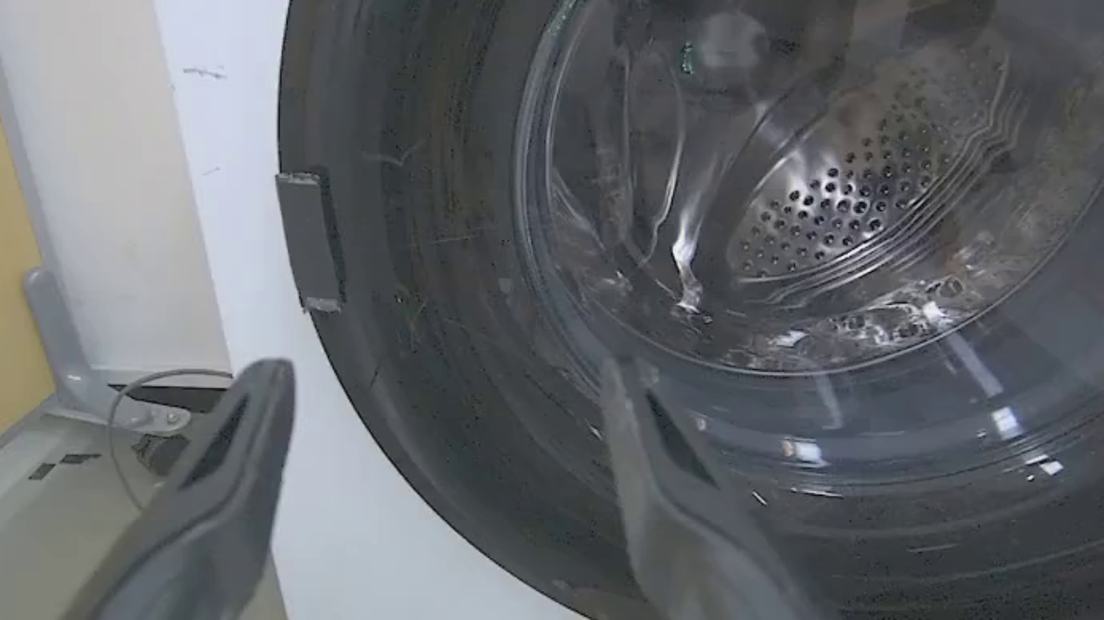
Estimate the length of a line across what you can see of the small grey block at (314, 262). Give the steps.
Real size ≈ 6.2 cm
Opposite edges: (299, 172), (323, 313)
Size in pixels = √((323 − 299)² + (313 − 172)²) = 143 px
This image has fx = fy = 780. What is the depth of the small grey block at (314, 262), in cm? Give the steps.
Distance from the camera = focal length × real size / size in pixels = 780 × 6.2 / 143 = 33.8 cm
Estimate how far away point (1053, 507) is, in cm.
35.7
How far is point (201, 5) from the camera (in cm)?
33.0
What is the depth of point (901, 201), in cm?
37.4
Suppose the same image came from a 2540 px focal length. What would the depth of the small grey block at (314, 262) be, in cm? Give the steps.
Distance from the camera = focal length × real size / size in pixels = 2540 × 6.2 / 143 = 110.1 cm
